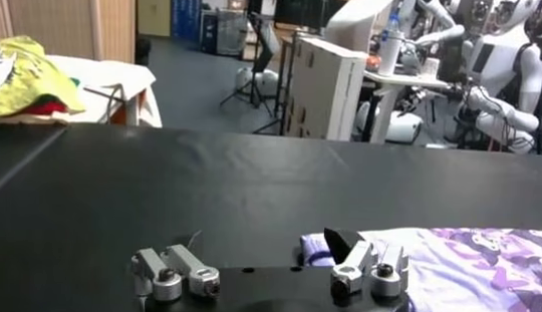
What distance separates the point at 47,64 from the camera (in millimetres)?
700

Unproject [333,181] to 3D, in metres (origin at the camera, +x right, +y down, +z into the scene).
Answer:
(0.104, 0.042, 0.559)

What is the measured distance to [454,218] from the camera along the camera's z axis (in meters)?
0.506

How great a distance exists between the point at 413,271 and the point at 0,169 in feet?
1.831

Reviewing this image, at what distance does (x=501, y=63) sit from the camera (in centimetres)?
193.2

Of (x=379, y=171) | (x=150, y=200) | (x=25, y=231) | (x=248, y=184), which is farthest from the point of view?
(x=379, y=171)

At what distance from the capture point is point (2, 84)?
0.583m

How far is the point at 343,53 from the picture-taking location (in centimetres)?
142.6

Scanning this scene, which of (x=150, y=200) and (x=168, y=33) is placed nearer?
(x=150, y=200)

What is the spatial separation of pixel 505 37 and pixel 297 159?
1.947 m

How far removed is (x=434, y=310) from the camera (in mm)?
292

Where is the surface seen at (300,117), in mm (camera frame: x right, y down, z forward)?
(164, -214, 1876)

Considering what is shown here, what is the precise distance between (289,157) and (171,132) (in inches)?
9.35

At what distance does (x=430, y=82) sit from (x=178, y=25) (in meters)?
7.082

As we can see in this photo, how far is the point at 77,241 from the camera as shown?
0.352 meters

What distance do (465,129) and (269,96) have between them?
2032 millimetres

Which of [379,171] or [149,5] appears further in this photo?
[149,5]

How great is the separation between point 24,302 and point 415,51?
3069 millimetres

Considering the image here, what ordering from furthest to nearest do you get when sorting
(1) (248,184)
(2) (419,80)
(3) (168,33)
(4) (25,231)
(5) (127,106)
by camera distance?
1. (3) (168,33)
2. (2) (419,80)
3. (5) (127,106)
4. (1) (248,184)
5. (4) (25,231)

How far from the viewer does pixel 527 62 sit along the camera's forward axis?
183.5 cm

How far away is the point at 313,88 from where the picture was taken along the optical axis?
1.691m

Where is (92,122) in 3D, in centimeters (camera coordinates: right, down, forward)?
(-35.7, -6.6, 64.1)

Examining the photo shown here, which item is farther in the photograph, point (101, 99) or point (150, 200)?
point (101, 99)
